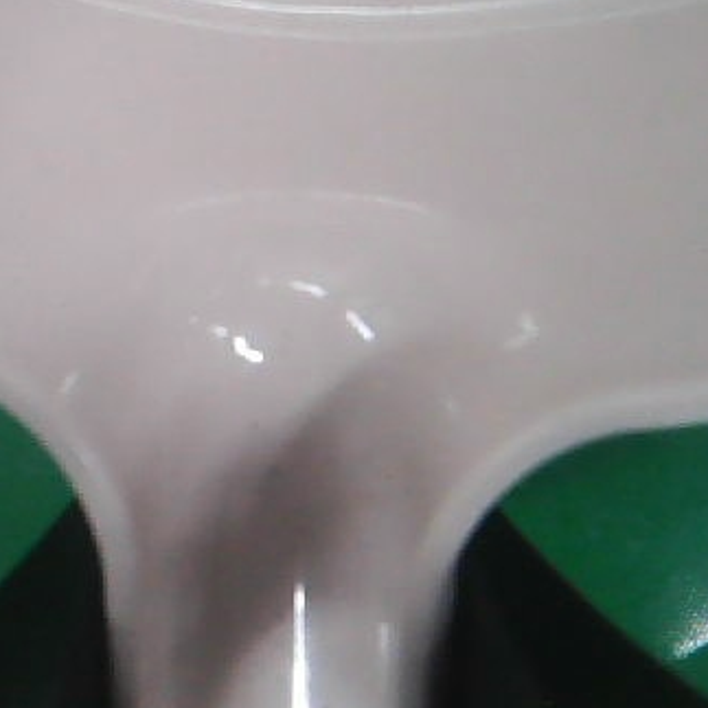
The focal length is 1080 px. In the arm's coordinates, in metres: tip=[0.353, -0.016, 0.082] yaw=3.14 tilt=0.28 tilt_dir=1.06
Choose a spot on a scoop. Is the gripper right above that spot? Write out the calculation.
Scoop: at (334, 180)
Spot straight below the gripper: (279, 528)
Gap right in the picture ≈ 0.002 m
Gap up in the picture ≈ 0.033 m
Picture right, in the arm's axes = (cos(yaw), sin(yaw)) = (cos(3.14), sin(3.14)) = (-1.000, 0.002)
Picture up, in the arm's axes = (-sin(yaw), cos(yaw)) = (-0.002, -1.000)
Move = gap right * picture right + gap up * picture up = 0.002 * (-1.000, 0.002) + 0.033 * (-0.002, -1.000) = (-0.002, -0.033) m
Target = tip + move = (0.353, -0.016) + (-0.002, -0.033) = (0.351, -0.049) m
Distance to move = sqrt((-0.002)^2 + (-0.033)^2) = 0.033 m
Lined up (within 0.02 m)? 0.033 >= 0.02, so no
